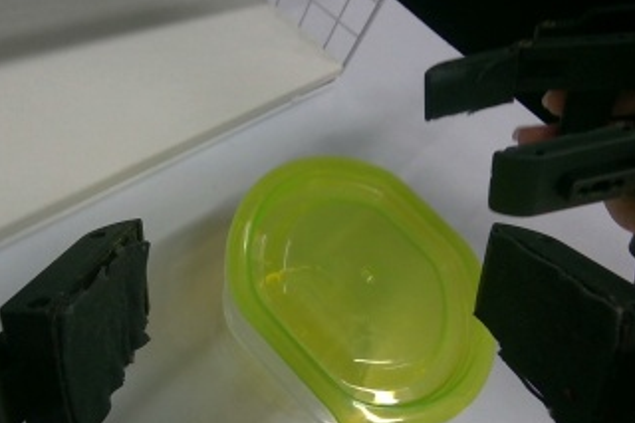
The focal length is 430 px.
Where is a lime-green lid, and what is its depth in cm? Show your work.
Position in the image: (354, 269)
Opposite edges: (266, 177), (463, 406)
Size in pixels = √((463 − 266)² + (406 − 177)²) = 302 px
Physical size ≈ 10.1 cm
Depth = focal length × physical size / size in pixels = 430 × 10.1 / 302 = 14.4 cm
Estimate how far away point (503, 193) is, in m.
0.137
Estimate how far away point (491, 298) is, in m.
0.094
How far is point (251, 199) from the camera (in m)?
0.151
